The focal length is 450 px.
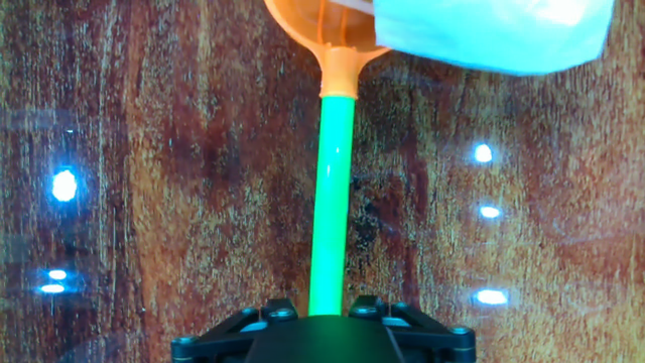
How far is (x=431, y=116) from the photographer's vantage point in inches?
11.63

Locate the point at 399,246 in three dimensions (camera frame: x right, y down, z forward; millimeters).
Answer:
(48, 38, 297)

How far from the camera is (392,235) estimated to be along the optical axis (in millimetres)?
298

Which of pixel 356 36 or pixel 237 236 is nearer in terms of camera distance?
pixel 356 36

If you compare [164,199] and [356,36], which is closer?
[356,36]

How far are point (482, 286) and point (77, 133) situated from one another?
28.7cm

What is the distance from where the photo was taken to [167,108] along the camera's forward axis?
304mm

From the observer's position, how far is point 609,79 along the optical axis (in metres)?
0.29

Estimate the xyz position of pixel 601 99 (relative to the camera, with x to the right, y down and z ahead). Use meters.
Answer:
(0.174, -0.056, 0.288)

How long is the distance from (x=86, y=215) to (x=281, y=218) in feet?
0.43

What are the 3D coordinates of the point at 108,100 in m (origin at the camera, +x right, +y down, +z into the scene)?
(-0.146, -0.059, 0.306)

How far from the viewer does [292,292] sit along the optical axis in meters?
0.30

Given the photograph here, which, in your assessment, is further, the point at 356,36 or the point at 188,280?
the point at 188,280

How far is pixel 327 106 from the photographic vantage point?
0.853 ft

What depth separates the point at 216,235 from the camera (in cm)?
30.4

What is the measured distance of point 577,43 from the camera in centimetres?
23.8

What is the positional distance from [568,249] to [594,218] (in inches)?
1.00

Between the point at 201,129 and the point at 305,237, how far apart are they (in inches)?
3.94

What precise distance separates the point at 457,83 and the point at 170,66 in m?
0.19

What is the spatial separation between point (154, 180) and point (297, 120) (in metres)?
0.10

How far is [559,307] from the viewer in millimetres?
293
